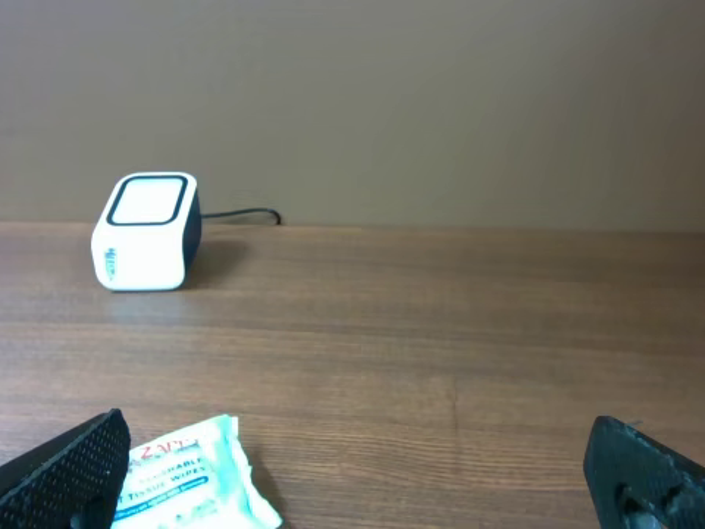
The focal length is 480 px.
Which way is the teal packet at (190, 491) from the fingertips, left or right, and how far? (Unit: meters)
0.087 m to the left.
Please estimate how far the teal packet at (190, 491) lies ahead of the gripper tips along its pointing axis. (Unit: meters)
0.102 m or so.
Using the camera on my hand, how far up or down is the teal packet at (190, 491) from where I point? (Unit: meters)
Approximately 0.139 m down.
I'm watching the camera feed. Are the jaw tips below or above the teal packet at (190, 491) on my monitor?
The jaw tips appear above the teal packet at (190, 491) in the photo.
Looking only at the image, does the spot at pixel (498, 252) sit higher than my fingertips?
Yes.
